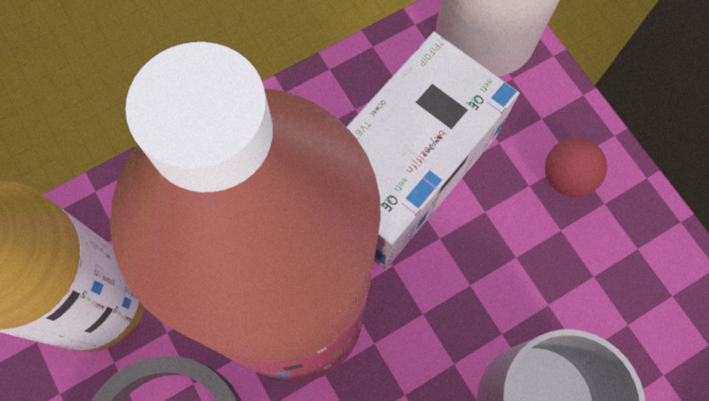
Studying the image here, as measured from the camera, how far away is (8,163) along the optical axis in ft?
3.822

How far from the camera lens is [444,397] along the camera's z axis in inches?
16.89

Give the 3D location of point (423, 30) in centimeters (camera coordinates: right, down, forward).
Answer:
(5.2, -12.7, 50.9)

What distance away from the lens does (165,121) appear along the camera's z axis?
146 millimetres

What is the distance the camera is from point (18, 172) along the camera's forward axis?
1.160 m

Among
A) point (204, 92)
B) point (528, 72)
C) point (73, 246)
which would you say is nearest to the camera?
point (204, 92)

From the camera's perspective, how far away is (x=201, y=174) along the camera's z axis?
0.481 ft

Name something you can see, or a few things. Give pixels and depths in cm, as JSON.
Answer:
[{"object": "bottle", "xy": [245, 215], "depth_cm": 17.1}]

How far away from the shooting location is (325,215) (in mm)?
192

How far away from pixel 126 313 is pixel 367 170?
0.827 ft

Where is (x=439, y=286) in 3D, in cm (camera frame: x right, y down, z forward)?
(5.6, 5.7, 45.0)

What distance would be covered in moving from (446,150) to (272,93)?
209 mm

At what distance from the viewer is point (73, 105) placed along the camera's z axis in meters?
1.199

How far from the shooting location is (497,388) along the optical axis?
14.69 inches

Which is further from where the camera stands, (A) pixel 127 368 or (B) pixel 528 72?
(B) pixel 528 72

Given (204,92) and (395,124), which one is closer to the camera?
(204,92)

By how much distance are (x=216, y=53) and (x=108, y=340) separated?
316 mm

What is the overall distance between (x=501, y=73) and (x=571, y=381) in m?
0.218
